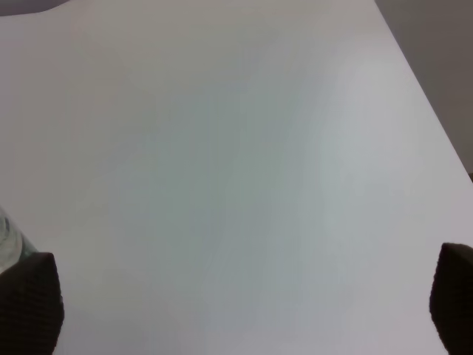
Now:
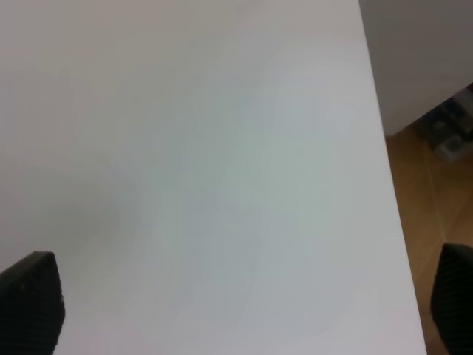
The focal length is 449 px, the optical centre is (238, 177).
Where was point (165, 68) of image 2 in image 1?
[240, 62]
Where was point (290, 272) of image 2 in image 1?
[344, 158]
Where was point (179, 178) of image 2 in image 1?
[258, 115]
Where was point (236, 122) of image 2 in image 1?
[292, 83]
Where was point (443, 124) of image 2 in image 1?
out of view
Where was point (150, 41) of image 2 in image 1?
[229, 51]
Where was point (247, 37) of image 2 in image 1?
[292, 40]
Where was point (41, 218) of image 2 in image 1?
[177, 138]
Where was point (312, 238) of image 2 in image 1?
[358, 139]
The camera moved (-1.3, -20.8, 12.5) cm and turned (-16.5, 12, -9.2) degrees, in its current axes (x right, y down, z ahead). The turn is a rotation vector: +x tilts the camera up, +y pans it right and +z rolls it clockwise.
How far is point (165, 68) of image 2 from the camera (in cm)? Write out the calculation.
Match in image 1: (240, 62)
Lens distortion: small
With the camera's turn undone = (240, 62) rotated by (16.5, -12, 9.2) degrees = (171, -101)
Disparity in y = -101 − 68 = -169 px
Pixels from centre = -101 − 177 = -278 px
Depth = (focal length × move down − pixels from centre × move ahead) / disparity = (449 × (-20.8) − (-278) × 12.5) / (-169) = (-9339.2 − (-3475)) / (-169) = -5864.2 / (-169) = 34.7 cm
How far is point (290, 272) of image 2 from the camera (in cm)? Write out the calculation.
Match in image 1: (344, 158)
Lens distortion: small
With the camera's turn undone = (344, 158) rotated by (16.5, -12, 9.2) degrees = (263, 36)
Disparity in y = 36 − 272 = -236 px
Pixels from centre = 36 − 177 = -141 px
Depth = (focal length × move down − pixels from centre × move ahead) / disparity = (449 × (-20.8) − (-141) × 12.5) / (-236) = (-9339.2 − (-1762.5)) / (-236) = -7576.7 / (-236) = 32.1 cm
